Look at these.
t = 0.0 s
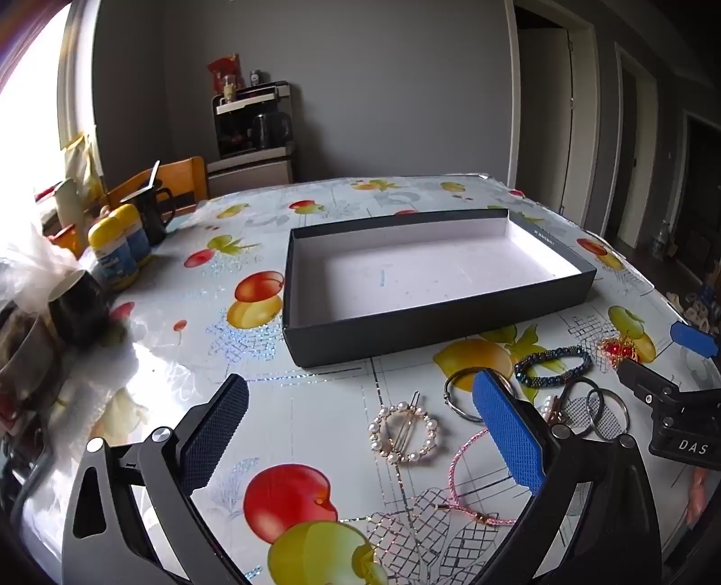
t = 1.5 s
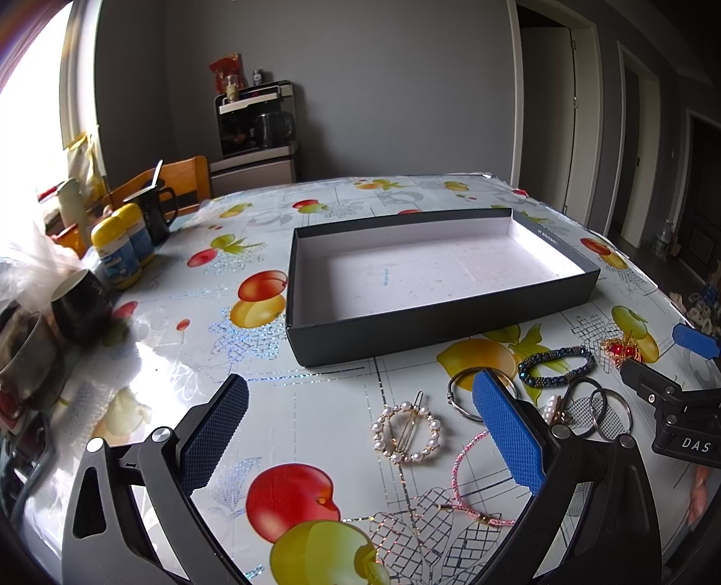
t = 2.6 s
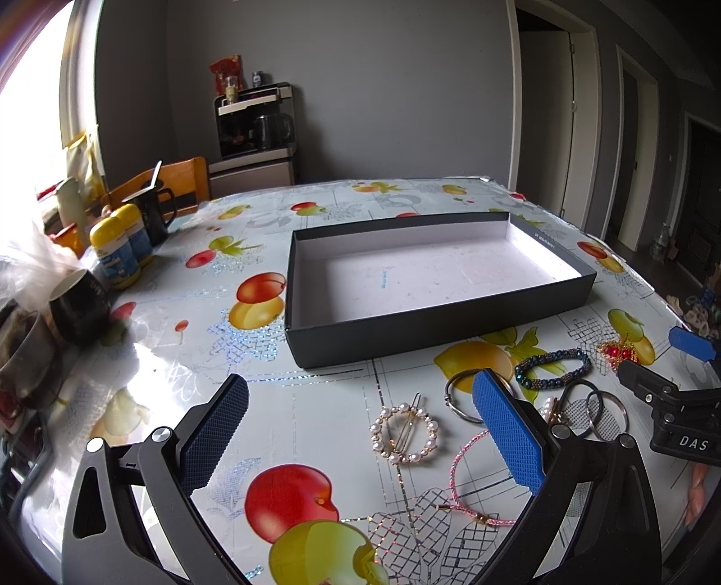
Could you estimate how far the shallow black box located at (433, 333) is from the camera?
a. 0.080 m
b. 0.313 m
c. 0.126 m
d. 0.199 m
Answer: d
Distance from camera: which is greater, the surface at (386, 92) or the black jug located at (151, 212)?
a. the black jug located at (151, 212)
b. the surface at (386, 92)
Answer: b
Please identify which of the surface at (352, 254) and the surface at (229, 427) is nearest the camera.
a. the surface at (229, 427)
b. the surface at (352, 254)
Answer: a
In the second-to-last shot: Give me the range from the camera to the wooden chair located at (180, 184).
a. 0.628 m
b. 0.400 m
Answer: a
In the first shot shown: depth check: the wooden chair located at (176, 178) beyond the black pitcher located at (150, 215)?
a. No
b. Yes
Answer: b
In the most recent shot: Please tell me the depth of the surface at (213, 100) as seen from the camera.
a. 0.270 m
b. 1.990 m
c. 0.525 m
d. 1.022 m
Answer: d
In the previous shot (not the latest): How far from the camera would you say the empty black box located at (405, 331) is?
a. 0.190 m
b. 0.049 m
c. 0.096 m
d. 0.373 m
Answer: a
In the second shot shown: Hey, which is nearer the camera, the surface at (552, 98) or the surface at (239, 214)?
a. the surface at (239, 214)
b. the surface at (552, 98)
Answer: a
